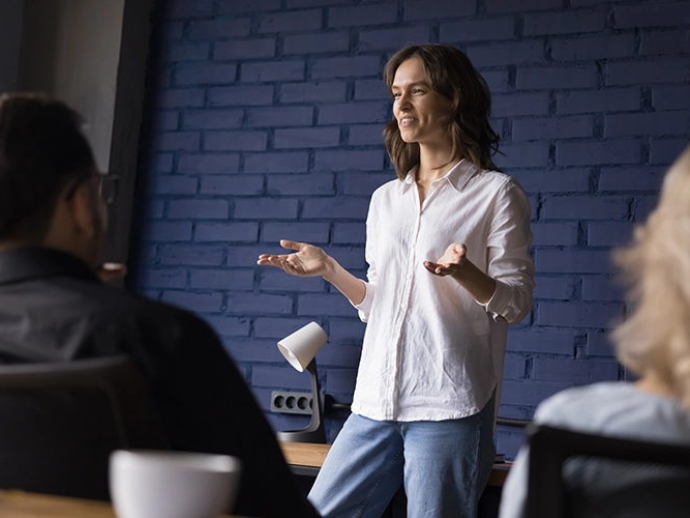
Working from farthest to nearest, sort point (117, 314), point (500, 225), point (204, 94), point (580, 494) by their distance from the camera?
point (204, 94)
point (500, 225)
point (117, 314)
point (580, 494)

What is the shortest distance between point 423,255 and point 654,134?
98 cm

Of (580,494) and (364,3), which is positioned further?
(364,3)

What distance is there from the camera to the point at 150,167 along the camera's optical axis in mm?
3255

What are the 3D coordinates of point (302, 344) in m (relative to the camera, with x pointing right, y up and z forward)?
(-0.13, -0.26, 2.64)

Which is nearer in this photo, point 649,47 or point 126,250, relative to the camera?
point 649,47

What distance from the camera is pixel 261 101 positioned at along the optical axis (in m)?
3.13

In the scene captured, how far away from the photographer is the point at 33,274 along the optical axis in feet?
3.29

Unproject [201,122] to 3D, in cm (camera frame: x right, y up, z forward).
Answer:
(-53, 50, 321)

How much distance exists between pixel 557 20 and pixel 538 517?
7.67 ft

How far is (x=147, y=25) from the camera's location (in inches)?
130

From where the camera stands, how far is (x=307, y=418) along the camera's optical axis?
287 cm

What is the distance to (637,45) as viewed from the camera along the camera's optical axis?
2621 millimetres

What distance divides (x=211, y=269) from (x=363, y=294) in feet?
3.26

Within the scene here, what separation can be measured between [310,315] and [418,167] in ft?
2.87

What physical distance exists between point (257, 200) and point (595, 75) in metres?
1.22

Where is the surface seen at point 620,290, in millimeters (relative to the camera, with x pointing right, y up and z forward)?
(821, -94, 2565)

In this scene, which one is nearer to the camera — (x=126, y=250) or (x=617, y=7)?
(x=617, y=7)

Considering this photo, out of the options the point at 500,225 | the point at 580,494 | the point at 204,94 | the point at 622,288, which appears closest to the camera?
the point at 580,494

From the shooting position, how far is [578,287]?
2592 millimetres

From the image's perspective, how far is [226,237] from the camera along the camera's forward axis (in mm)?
3108

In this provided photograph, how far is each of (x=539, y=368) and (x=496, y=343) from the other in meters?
0.65

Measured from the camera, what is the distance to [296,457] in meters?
2.36
